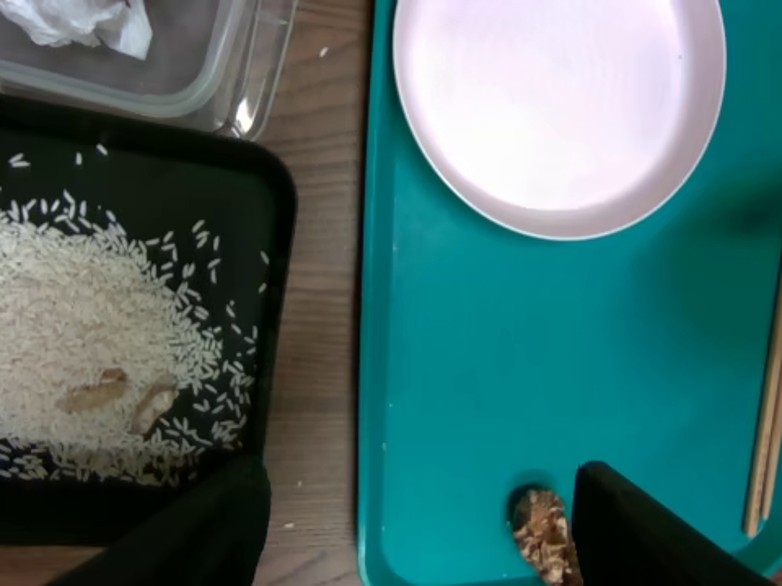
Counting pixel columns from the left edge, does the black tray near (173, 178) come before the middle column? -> Yes
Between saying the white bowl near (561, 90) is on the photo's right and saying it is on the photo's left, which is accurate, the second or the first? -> The first
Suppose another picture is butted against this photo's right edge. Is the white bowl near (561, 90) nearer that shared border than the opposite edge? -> Yes
